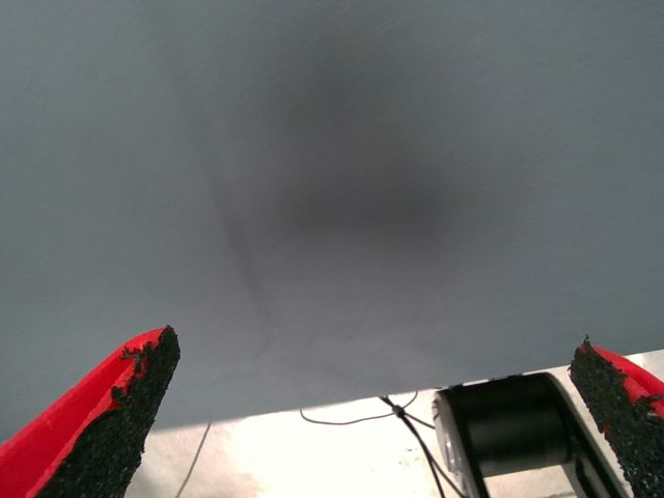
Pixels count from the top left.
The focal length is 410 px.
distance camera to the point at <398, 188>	8.3 in
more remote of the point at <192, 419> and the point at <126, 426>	the point at <192, 419>
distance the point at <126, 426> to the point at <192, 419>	9.8 in
